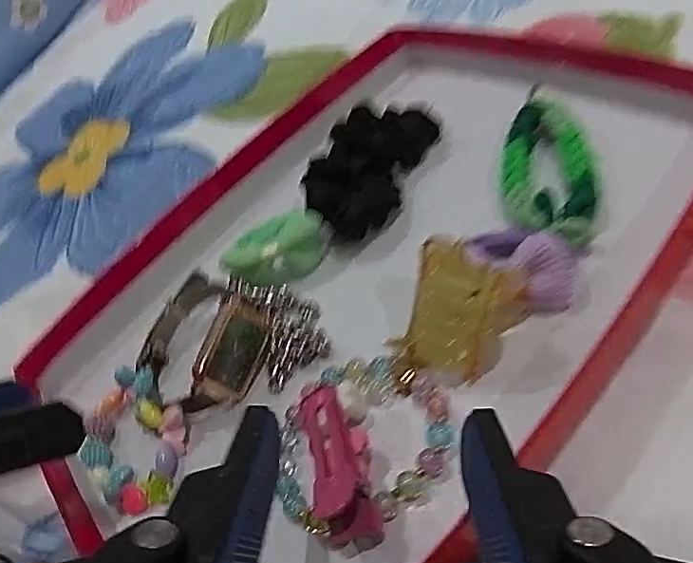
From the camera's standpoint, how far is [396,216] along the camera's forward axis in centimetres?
25.2

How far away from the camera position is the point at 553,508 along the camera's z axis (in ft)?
0.270

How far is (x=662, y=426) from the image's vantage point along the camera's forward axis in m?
0.151

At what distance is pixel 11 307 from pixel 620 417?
12.70 inches

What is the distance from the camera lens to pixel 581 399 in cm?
15.1

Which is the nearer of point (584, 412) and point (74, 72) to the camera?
point (584, 412)

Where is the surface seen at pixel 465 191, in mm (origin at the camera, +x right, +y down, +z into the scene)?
(51, -39, 245)

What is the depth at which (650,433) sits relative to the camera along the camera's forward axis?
0.497ft

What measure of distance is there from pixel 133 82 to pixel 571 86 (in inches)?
12.98

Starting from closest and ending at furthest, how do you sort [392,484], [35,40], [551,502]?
[551,502] → [392,484] → [35,40]

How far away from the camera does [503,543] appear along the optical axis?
0.081 meters

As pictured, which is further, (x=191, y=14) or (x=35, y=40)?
(x=35, y=40)

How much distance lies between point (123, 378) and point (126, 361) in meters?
0.020

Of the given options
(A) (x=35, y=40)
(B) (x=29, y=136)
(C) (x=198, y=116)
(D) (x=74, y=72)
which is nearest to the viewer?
(C) (x=198, y=116)

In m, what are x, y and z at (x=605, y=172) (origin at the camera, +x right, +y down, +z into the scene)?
(0.105, -0.044, 0.218)

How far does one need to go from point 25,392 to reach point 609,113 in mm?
280

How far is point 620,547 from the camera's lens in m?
0.069

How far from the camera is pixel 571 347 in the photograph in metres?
0.178

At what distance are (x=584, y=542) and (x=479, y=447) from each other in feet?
0.119

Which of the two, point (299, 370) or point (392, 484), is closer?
point (392, 484)

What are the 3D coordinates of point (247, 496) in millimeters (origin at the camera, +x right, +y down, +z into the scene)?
(-16, 35, 89)

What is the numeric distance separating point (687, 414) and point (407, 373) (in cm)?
9.3

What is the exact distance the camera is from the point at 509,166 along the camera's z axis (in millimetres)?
234
